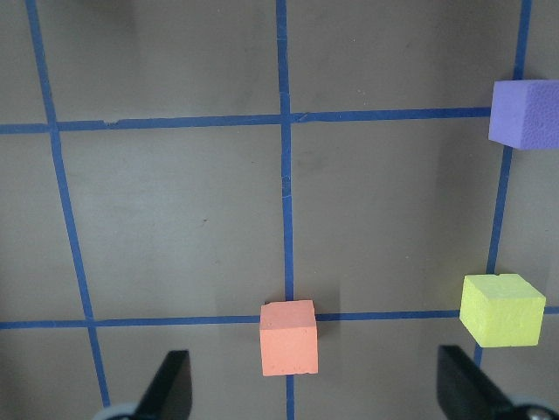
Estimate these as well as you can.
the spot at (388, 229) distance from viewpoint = 463 mm
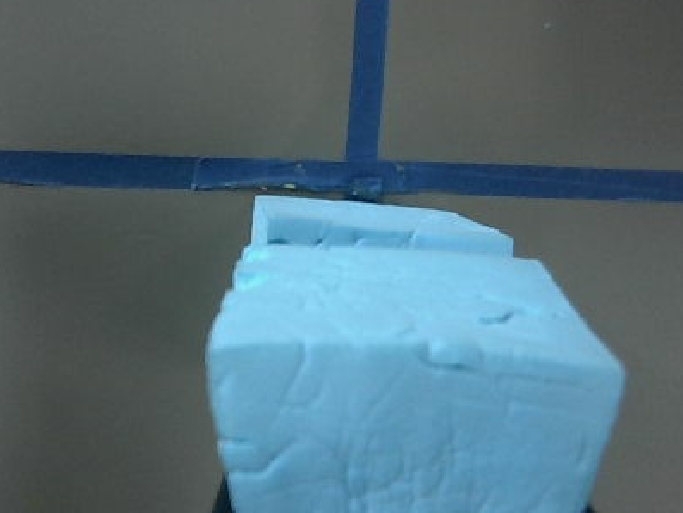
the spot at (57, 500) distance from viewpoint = 250 mm
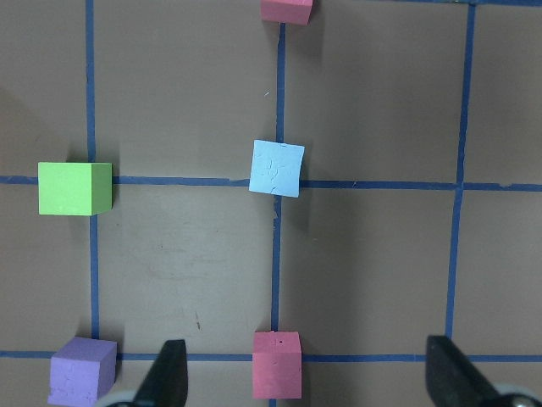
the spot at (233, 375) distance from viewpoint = 539 mm
